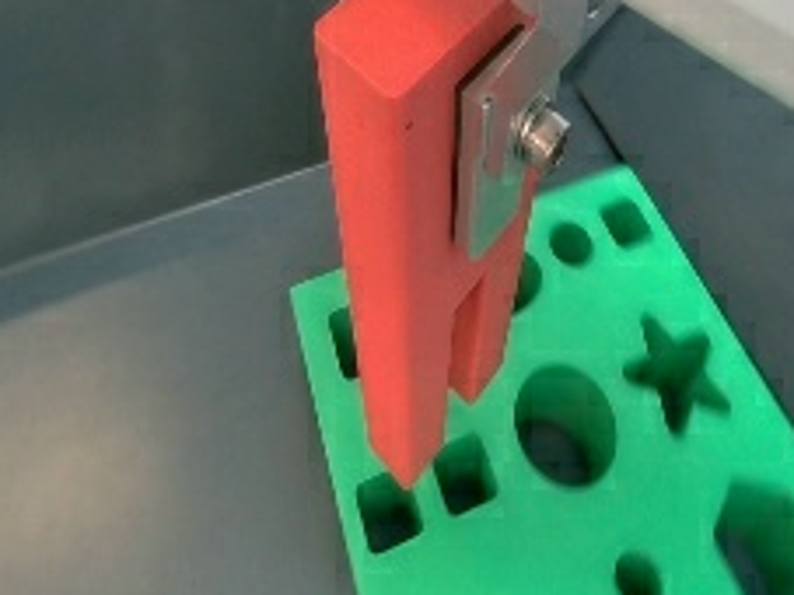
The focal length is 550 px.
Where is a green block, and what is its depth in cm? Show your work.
Pixel: (631, 516)
Edge pixels: (343, 535), (793, 429)
Size in the image = √((793 - 343)² + (535 - 429)²) = 462 px
Actual size ≈ 23.4 cm
Distance = focal length × actual size / size in the image = 550 × 23.4 / 462 = 27.9 cm
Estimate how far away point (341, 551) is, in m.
0.296
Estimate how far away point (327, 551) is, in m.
0.296
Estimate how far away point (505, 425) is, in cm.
27.9
